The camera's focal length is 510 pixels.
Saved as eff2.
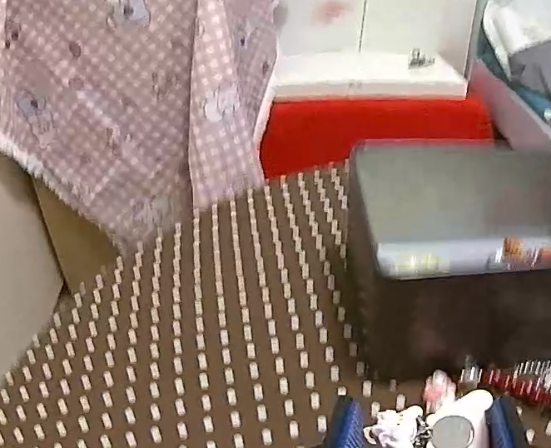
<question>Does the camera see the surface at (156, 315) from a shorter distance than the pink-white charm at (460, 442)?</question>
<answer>nope</answer>
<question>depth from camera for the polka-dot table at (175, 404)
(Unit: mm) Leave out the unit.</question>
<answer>215</answer>
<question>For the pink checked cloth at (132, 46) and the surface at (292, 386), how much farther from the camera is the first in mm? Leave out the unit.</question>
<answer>658</answer>
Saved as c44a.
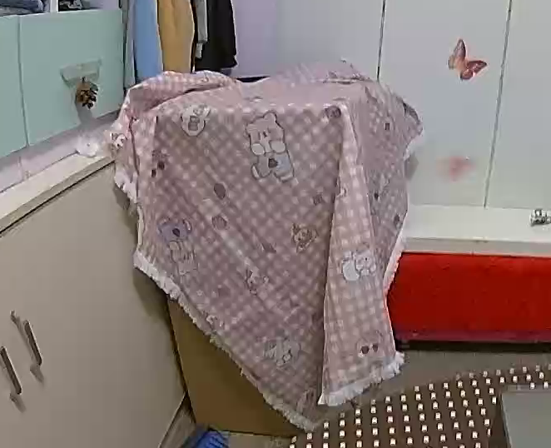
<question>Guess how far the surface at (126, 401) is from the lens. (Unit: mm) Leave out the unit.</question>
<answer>1015</answer>
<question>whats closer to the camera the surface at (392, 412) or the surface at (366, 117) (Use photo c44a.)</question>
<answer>surface at (392, 412)</answer>
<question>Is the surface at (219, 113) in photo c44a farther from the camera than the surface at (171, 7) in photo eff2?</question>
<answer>yep</answer>
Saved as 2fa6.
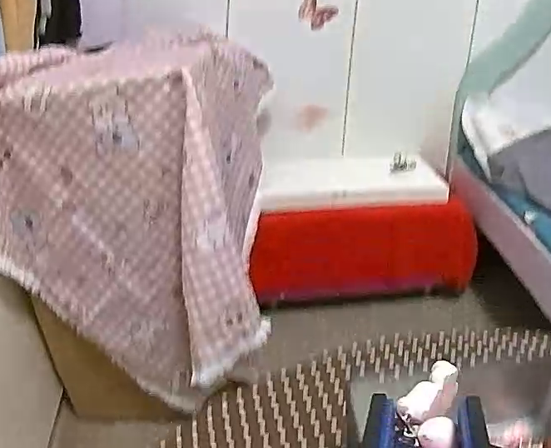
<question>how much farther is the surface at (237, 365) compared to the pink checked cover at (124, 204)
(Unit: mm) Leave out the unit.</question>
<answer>211</answer>
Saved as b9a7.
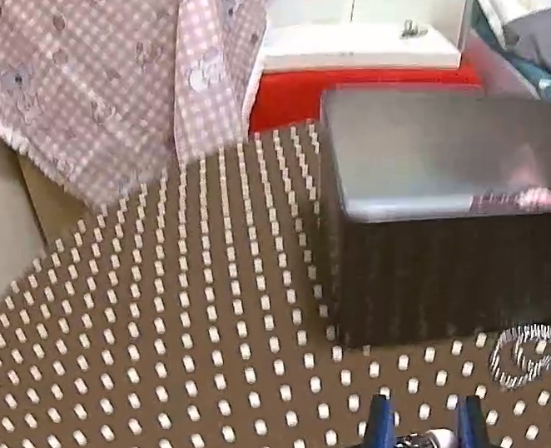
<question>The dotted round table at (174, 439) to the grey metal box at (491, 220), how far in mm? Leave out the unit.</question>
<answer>135</answer>
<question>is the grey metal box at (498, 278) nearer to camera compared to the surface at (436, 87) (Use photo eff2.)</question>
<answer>yep</answer>
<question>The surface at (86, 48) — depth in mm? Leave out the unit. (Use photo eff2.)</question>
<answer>877</answer>
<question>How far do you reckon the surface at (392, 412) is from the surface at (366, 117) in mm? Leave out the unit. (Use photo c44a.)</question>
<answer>845</answer>
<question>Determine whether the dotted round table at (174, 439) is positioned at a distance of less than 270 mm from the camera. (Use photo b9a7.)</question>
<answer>yep</answer>
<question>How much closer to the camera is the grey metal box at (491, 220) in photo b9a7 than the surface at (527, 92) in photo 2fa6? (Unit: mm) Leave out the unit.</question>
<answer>1445</answer>
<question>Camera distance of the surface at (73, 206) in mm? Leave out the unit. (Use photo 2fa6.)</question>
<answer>950</answer>
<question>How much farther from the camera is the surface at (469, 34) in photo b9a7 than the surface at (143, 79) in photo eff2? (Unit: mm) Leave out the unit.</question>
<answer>621</answer>
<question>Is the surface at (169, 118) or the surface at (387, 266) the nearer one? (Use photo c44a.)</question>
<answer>surface at (169, 118)</answer>
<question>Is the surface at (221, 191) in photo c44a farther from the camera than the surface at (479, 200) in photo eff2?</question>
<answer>yep</answer>
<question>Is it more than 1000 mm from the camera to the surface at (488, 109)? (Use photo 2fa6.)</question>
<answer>yep</answer>
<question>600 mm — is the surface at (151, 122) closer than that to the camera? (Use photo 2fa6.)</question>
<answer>nope</answer>
